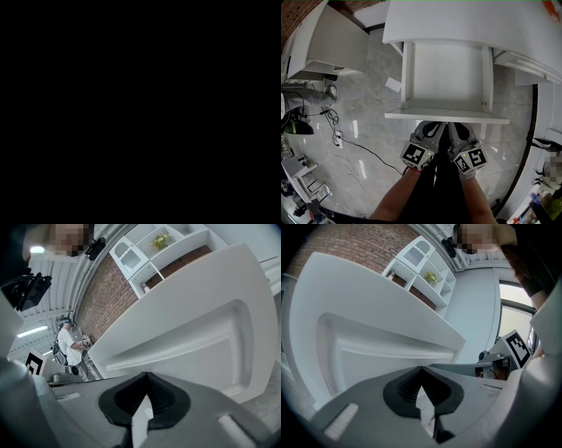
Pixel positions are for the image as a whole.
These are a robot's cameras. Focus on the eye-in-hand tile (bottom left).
**What's the z-distance of point <145, 352> from the camera in m? Return JSON.**
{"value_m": 0.10}

**How much is the distance from point <83, 328> to point <103, 324> in m? Return JSON.**
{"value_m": 1.31}

**Point <123, 310> — depth in m? Return JSON.**
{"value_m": 1.21}

**What's the camera depth reading for point <160, 319> in m? Return JSON.**
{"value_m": 0.07}

